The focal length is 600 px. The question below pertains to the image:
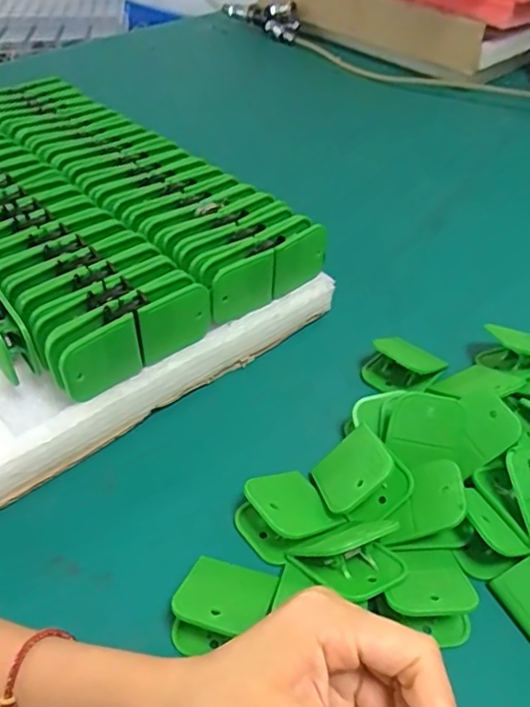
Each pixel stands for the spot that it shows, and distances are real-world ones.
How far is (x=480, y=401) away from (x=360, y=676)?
22.2 cm

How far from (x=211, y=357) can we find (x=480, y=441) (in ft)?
0.62

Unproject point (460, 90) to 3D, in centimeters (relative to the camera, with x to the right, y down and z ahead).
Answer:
(25.4, -33.4, 84.3)

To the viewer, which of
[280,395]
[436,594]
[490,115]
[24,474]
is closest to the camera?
[436,594]

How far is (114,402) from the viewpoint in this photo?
0.39m

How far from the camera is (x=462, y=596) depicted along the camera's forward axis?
301 mm

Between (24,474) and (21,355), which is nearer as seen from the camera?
(24,474)

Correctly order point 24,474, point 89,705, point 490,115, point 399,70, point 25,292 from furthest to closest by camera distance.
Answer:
1. point 399,70
2. point 490,115
3. point 25,292
4. point 24,474
5. point 89,705

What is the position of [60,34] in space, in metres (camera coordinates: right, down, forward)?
(-0.338, -0.511, 1.051)

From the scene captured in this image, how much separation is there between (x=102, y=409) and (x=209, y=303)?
10.3 centimetres

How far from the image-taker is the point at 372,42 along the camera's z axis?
96.3cm

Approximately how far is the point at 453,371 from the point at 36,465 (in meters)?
0.30

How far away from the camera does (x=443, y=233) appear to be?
61.5cm

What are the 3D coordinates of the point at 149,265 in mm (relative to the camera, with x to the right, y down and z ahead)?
(-81, -57, 426)

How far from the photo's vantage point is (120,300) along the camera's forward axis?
395 millimetres

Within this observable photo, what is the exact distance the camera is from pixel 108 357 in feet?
1.26

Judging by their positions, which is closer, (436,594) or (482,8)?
(436,594)

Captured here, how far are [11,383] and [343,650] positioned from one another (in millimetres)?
296

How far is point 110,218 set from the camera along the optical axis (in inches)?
18.55

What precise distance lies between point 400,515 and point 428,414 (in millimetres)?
67

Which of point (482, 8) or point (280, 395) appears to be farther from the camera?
point (482, 8)

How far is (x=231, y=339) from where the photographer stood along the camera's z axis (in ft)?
1.45

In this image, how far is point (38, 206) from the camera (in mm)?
481
